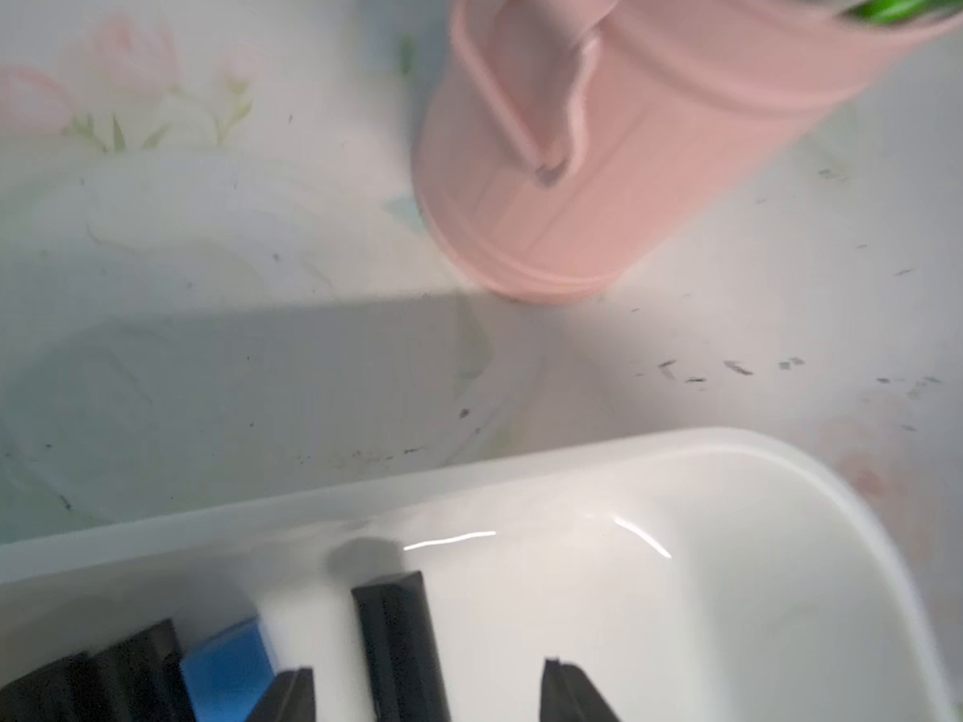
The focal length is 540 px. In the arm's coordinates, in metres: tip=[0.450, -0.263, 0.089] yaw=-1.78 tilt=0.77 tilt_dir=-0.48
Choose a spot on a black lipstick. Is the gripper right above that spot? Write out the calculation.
Black lipstick: pixel (406, 689)
Where the gripper would land: (375, 622)
Error right in the picture ≈ 0.008 m
Error up in the picture ≈ -0.016 m
Picture right, in the arm's axes = (cos(yaw), sin(yaw)) = (cos(-1.78), sin(-1.78)) = (-0.208, -0.978)
Picture up, in the arm's axes = (-sin(yaw), cos(yaw)) = (0.978, -0.208)
Move = error right × picture right + error up × picture up = 0.008 × (-0.208, -0.978) + (-0.016) × (0.978, -0.208) = (-0.017, -0.004) m
Goal = tip + move = (0.450, -0.263) + (-0.017, -0.004) = (0.433, -0.267) m
Distance to move = √((-0.017)² + (-0.004)²) = 0.017 m
Lined up (within 0.02 m)? 0.017 < 0.02, so yes
